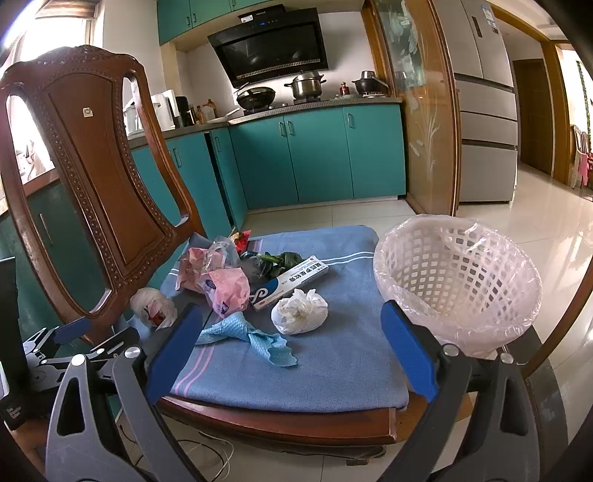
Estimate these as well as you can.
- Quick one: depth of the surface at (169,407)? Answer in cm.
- The estimated depth of the surface at (169,407) from the camera is 20.7 cm.
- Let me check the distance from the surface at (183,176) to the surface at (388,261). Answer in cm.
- A string stretched from the surface at (183,176) to the surface at (388,261) would measure 104.2 cm.
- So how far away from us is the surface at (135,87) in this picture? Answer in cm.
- The distance between the lens and the surface at (135,87) is 36.0 cm.
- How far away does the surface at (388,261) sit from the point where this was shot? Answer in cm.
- The distance between the lens and the surface at (388,261) is 31.2 cm.
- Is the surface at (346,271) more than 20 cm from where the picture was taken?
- Yes
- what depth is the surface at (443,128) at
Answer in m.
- Seen from the camera, the surface at (443,128) lies at a depth of 0.807 m.
